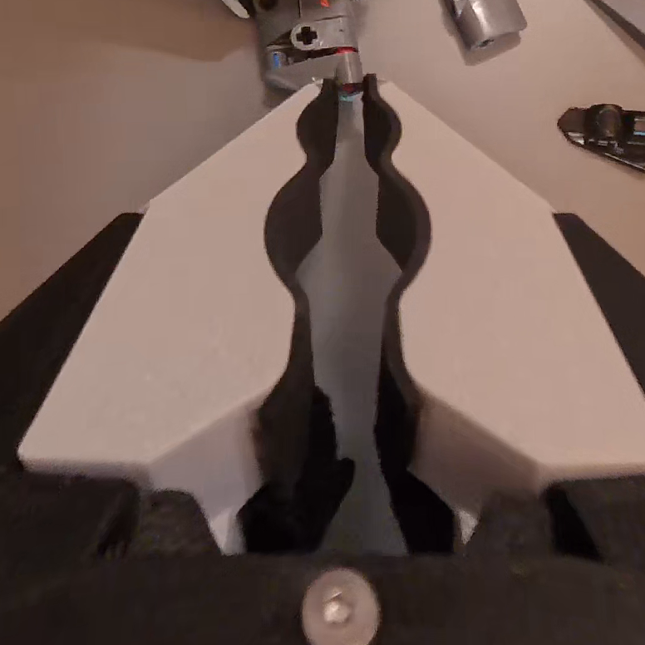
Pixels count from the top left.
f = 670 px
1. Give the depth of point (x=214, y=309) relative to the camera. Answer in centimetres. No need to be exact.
8 centimetres.
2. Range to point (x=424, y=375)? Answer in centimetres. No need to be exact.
8 centimetres.
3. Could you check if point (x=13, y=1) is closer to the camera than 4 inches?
Nope.
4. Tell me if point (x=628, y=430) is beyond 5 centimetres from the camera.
Yep.
